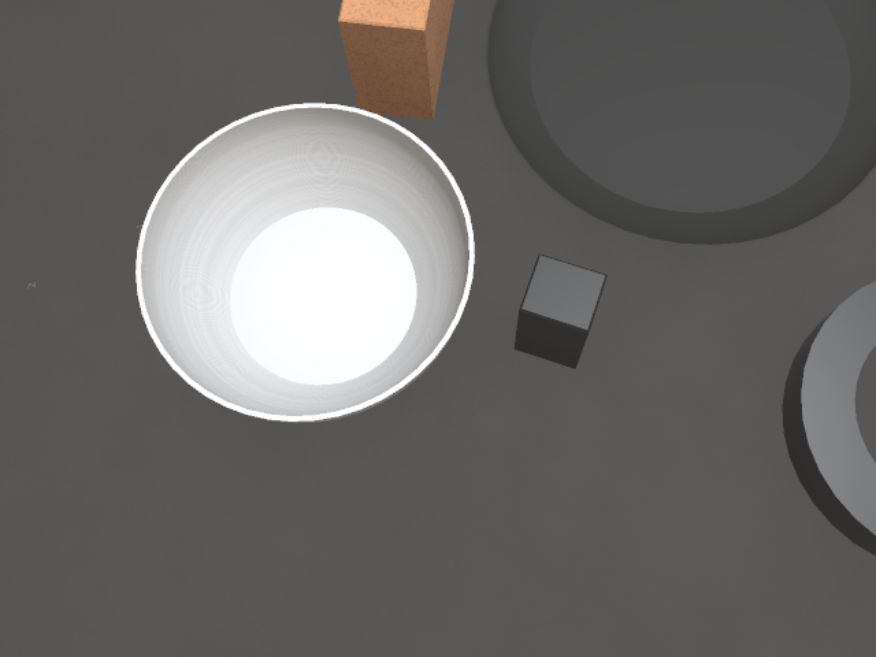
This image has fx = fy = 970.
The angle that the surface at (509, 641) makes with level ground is 0 deg.
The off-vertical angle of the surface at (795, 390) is 1 deg.
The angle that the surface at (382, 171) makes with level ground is 60 deg.
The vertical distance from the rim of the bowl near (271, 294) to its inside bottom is 4.5 centimetres.
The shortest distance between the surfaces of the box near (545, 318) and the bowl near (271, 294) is 1.9 centimetres.
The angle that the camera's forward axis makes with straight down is 17 deg.
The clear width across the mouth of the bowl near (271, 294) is 12.2 centimetres.
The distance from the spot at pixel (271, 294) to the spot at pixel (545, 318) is 12.0 centimetres.
